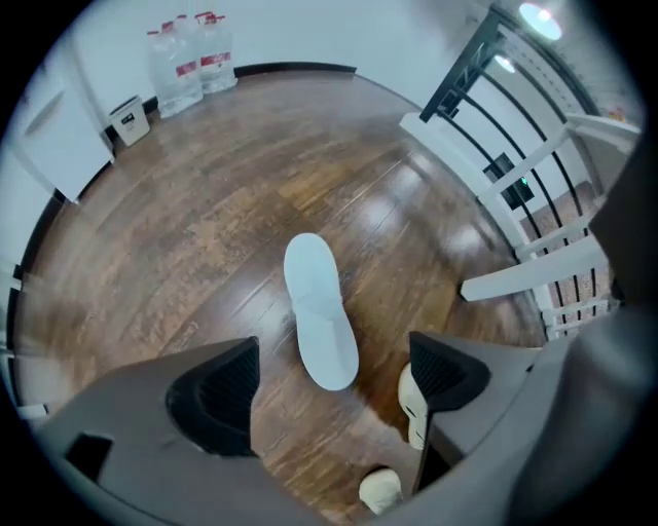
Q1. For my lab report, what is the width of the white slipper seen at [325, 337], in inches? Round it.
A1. 4 inches

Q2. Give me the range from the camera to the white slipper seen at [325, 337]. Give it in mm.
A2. 293 millimetres

